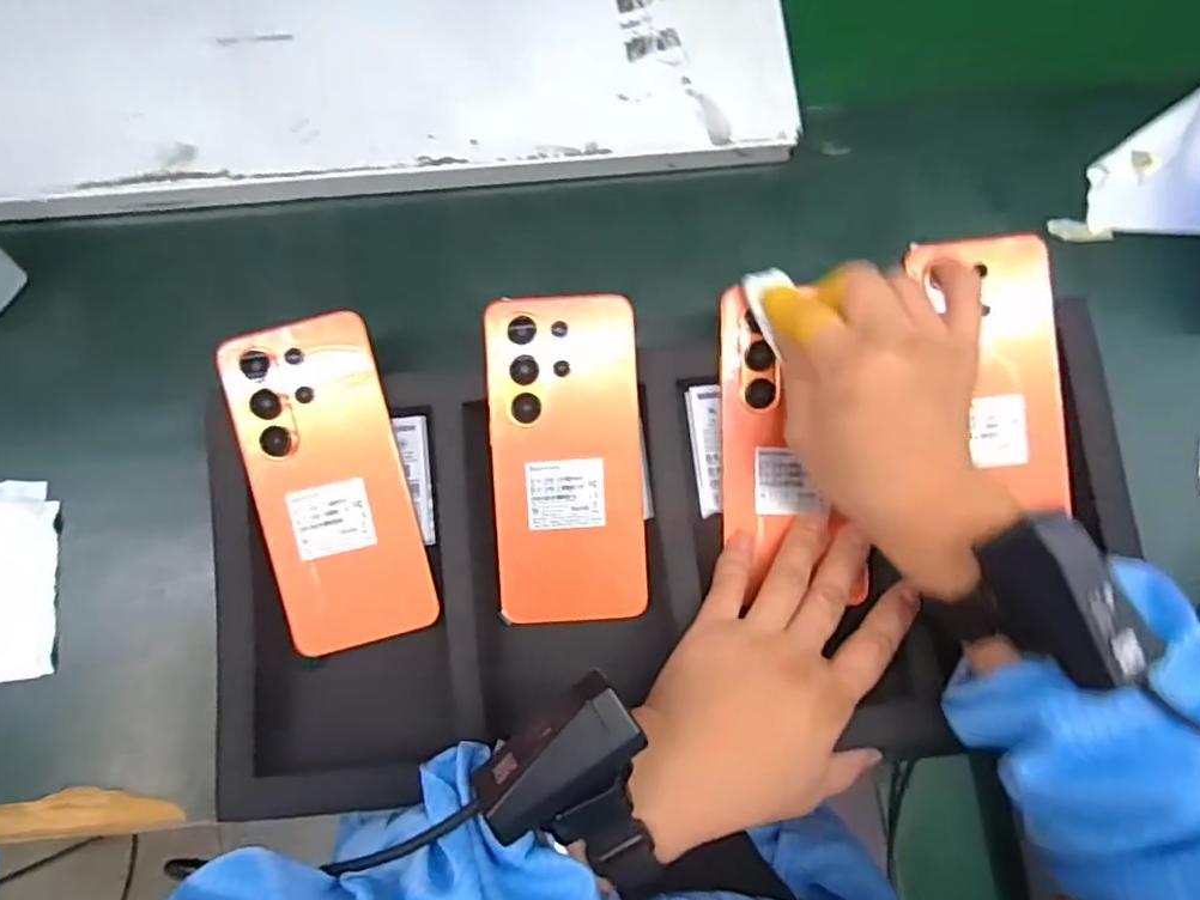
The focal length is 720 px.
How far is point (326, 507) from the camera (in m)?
0.366
